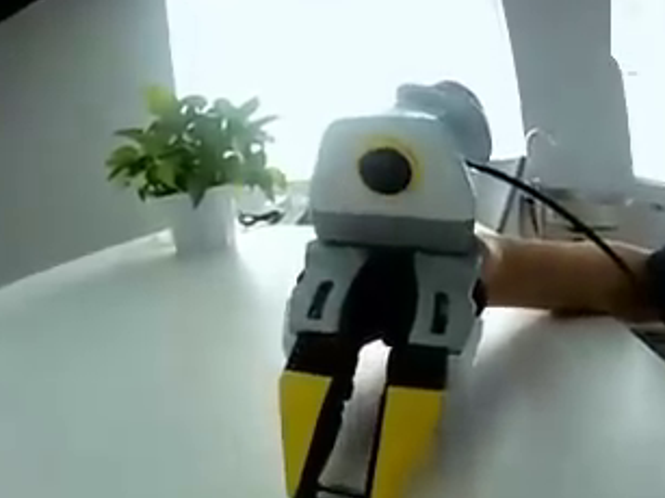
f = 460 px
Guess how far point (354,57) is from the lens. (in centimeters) The camera is 224.6 cm from point (354,57).
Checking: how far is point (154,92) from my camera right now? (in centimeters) It's about 92.0 cm away.
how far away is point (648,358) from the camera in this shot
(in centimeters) That's 26.0 cm.
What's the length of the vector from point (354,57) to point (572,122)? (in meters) Straight line: 1.137 m.
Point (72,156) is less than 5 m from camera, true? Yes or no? yes
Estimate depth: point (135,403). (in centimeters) Depth: 24.5 cm.
